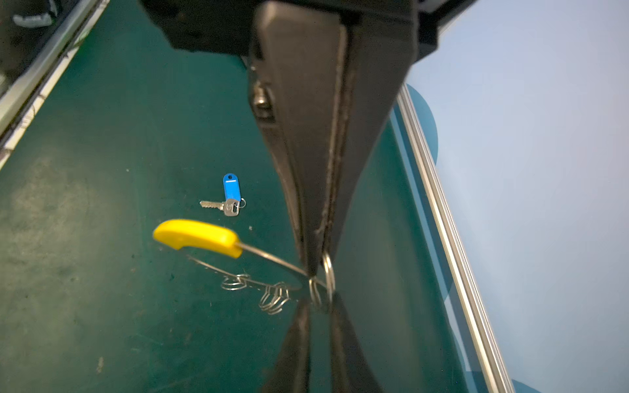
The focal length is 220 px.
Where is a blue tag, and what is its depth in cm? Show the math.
Pixel: (230, 180)
Opposite edges: (229, 173), (233, 199)
Span in pixels = sqrt((233 - 229)**2 + (199 - 173)**2) = 26 px
Real span ~ 4.0 cm
Depth = focal length * real span / span in pixels = 220 * 4.0 / 26 = 33.8 cm
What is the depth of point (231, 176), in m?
0.350
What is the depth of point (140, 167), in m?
0.289
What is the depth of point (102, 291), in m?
0.225
